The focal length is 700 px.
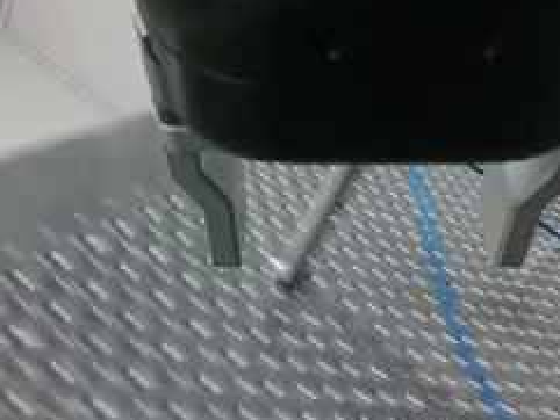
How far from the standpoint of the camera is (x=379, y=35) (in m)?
0.08

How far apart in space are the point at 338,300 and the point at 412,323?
43 mm

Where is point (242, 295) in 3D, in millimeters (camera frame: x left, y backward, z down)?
(17, -332, 40)

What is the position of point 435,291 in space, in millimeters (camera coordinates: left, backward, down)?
(-90, -403, 47)

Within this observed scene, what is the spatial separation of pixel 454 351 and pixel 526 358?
5.1 centimetres

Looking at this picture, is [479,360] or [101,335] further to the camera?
[479,360]

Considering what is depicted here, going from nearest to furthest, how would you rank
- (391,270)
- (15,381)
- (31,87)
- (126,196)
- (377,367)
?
(15,381), (377,367), (126,196), (391,270), (31,87)

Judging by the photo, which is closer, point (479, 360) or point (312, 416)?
point (312, 416)

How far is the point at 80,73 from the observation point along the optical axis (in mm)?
1673

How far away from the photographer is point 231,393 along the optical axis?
28.4 centimetres

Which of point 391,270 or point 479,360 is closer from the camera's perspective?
point 479,360

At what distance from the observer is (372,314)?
36.2 centimetres

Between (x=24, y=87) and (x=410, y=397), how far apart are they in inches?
58.59

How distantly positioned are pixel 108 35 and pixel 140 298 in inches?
54.83

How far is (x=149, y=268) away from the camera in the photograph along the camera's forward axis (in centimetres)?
32.2

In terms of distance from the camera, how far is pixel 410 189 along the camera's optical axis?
19.27 inches

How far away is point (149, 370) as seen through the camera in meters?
0.28

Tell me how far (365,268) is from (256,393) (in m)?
0.12

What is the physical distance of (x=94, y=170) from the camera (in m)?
0.36

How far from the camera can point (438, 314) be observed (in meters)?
0.39

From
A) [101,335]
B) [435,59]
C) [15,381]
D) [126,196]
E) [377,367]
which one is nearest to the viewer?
[435,59]

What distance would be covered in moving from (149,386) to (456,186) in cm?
32.2

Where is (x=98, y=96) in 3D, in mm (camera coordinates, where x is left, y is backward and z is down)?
(420, -1670, -265)
